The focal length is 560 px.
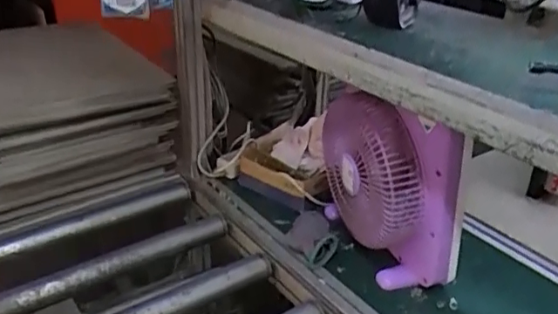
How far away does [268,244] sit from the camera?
3.431ft

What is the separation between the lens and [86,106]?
1071mm

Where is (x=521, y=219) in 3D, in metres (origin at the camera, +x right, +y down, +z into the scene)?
(0.498, 0.128, 1.143)

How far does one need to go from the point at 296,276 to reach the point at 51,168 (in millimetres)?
511

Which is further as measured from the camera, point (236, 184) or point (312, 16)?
point (236, 184)

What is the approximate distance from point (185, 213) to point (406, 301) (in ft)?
1.776

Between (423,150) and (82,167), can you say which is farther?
(82,167)

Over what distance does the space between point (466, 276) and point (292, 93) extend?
2.482 feet

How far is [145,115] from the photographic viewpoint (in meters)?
1.132

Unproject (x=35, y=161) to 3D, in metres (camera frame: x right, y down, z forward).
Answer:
(-0.454, 0.009, 1.040)

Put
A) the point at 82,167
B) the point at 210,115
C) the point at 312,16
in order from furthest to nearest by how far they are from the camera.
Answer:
1. the point at 210,115
2. the point at 82,167
3. the point at 312,16

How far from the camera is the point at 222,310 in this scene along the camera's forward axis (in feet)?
4.610

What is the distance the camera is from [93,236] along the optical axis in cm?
112.1

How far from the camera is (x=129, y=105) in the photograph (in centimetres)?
107.0

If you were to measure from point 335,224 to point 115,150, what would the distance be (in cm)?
48.2

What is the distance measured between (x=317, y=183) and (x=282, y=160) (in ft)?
0.484

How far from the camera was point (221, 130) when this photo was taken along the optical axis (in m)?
1.273

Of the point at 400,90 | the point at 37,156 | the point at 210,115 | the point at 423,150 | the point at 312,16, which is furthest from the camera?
the point at 210,115

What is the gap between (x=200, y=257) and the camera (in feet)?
4.310

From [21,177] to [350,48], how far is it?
0.681 metres

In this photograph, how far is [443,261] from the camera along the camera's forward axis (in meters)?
0.879

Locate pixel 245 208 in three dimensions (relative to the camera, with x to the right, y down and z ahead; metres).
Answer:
(-0.065, 0.098, 1.072)
